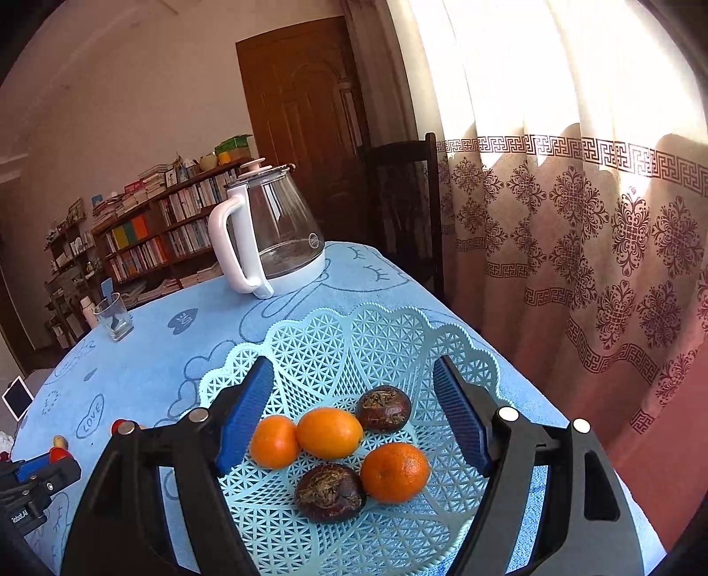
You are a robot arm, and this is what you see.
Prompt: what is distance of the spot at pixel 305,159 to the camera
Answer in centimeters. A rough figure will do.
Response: 178 centimeters.

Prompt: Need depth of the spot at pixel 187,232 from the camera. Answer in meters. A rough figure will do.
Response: 1.75 meters.

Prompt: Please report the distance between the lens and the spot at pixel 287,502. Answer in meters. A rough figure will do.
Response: 0.14 meters.

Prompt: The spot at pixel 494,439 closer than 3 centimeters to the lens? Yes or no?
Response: No.

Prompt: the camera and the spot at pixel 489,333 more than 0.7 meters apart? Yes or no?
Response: Yes.

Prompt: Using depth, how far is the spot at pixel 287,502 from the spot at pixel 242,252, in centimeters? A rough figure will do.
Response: 32 centimeters.

